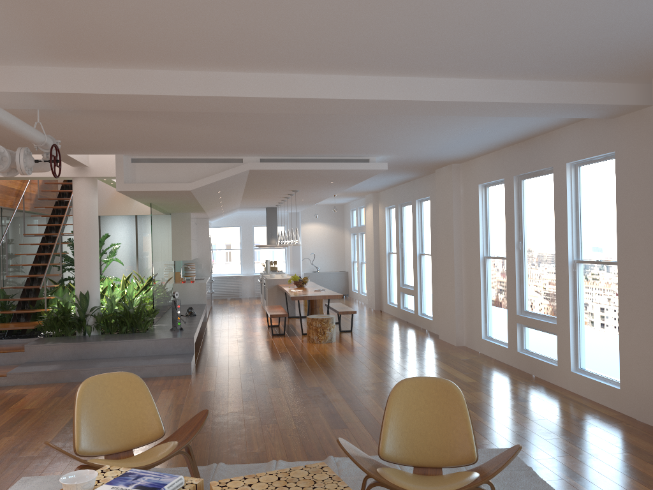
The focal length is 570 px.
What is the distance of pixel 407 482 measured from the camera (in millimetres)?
2803

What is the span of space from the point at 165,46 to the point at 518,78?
2.60 metres

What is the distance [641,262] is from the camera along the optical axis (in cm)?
475

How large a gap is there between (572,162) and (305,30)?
3.60 meters

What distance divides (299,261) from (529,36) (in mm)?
13974

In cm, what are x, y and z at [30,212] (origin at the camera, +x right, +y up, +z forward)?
(-549, 60, 1050)

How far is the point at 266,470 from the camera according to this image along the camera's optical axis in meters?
3.92

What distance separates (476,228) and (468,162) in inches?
38.6

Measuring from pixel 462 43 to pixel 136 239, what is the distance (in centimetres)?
1003

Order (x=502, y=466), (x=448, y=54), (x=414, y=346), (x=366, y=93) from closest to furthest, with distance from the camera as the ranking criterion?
(x=502, y=466) → (x=448, y=54) → (x=366, y=93) → (x=414, y=346)

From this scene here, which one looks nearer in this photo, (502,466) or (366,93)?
(502,466)

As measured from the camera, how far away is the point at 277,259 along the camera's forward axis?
56.5ft

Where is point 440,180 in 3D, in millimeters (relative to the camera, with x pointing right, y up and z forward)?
(1785, 1015, 8867)

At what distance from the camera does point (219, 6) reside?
9.49ft

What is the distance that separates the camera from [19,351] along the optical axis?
23.4ft

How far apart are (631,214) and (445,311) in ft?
13.8

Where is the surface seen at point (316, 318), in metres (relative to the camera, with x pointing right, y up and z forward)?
(-0.16, -1.15, 8.90)

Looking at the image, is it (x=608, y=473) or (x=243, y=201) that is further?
(x=243, y=201)

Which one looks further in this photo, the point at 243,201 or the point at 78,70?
the point at 243,201

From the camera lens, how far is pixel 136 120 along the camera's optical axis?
198 inches

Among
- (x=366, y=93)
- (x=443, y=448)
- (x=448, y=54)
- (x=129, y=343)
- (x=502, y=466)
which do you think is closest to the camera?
(x=502, y=466)

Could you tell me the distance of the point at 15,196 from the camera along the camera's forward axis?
945 cm

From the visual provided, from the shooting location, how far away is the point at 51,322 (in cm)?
783
